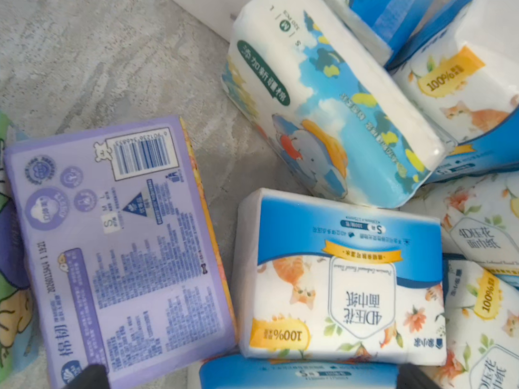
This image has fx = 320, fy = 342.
1. How far forward of the tool tip is the flat lavender pack, along the tool axis? (in cm)
Roughly 8.0cm
2. What direction, left or right, puts the gripper in line with the flat lavender pack?
Left
